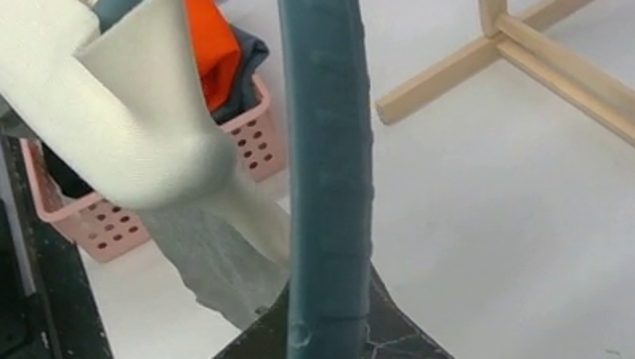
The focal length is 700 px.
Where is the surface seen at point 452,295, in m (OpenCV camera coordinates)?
(0.100, 0.086, 0.509)

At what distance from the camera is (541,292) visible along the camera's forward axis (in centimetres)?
49.1

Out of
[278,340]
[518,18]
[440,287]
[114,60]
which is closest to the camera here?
[278,340]

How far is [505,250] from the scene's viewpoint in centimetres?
52.0

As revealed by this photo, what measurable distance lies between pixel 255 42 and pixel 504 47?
0.234 metres

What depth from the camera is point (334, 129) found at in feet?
0.234

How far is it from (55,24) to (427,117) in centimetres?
47.4

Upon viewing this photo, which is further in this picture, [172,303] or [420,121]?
[420,121]

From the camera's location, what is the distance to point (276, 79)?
723 millimetres

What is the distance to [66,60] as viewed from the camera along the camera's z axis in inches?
7.28

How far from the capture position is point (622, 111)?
554 millimetres

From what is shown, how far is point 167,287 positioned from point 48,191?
131 mm

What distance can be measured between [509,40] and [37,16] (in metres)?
0.527

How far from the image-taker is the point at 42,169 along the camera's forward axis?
622 millimetres

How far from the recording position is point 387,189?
0.591 m

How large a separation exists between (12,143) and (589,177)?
1.951 ft

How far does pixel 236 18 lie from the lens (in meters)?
0.818

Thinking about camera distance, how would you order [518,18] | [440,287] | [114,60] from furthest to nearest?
1. [518,18]
2. [440,287]
3. [114,60]

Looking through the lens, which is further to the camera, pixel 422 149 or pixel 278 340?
pixel 422 149

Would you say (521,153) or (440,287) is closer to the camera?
(440,287)

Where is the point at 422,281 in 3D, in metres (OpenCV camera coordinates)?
(0.080, 0.077, 0.523)

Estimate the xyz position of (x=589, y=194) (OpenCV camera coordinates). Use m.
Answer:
(0.212, 0.012, 0.533)
